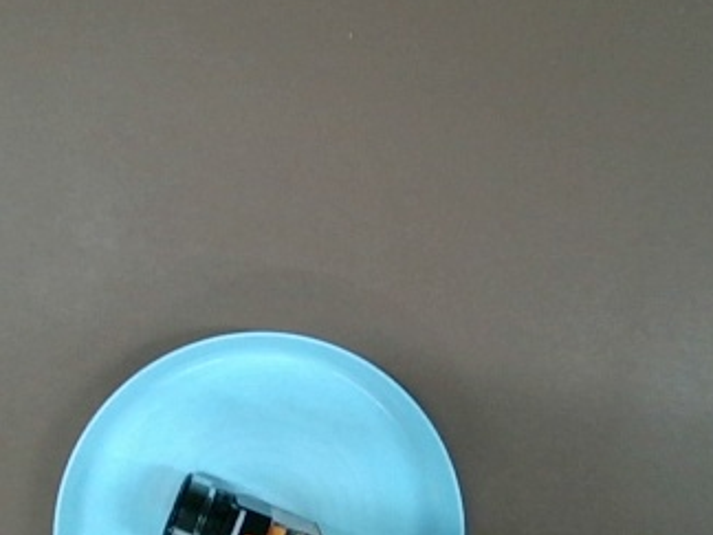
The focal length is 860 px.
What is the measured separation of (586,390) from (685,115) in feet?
0.48

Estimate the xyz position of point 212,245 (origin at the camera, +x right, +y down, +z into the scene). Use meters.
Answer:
(-0.070, -0.010, 0.406)

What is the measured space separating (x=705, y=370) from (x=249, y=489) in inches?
9.06

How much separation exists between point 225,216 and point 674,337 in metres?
0.23

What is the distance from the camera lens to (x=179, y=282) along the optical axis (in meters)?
0.40

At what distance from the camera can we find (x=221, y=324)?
40.5cm

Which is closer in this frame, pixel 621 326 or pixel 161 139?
pixel 161 139

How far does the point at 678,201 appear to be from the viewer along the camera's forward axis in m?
0.44

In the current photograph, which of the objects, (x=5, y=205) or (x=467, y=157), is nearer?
(x=5, y=205)

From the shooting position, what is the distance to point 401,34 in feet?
1.40

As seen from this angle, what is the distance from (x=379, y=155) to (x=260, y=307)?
9.4 centimetres

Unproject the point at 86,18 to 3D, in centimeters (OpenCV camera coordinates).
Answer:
(-13.1, -12.1, 40.5)

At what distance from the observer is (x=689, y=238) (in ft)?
1.45

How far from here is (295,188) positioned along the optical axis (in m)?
0.41

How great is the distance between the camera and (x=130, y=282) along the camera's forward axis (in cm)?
39.9

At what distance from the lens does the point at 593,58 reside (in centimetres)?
44.1

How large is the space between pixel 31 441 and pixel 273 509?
119 millimetres

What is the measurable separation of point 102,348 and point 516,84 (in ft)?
0.79

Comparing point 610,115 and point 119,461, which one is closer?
point 119,461

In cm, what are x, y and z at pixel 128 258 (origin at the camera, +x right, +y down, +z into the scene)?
(-10.9, -0.4, 40.0)

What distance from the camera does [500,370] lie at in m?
0.42
